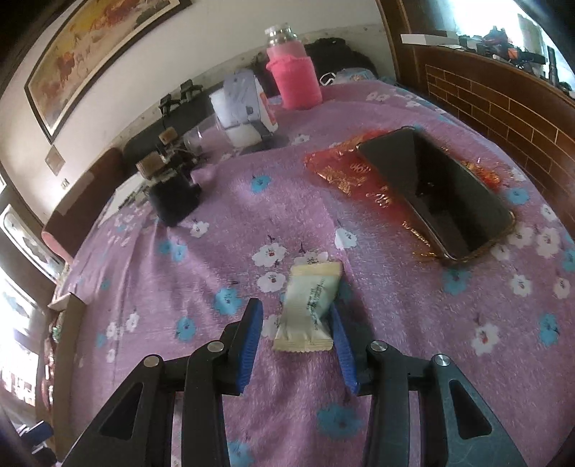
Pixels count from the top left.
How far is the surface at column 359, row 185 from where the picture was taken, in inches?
6.9

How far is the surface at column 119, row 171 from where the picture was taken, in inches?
51.3

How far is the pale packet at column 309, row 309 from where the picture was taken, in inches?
4.6

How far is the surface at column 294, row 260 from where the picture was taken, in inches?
6.3

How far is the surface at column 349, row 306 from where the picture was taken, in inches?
4.8

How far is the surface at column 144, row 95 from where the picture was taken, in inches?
42.6

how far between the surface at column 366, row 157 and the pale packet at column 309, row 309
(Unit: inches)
6.0

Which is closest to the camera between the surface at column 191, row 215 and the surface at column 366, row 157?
surface at column 366, row 157

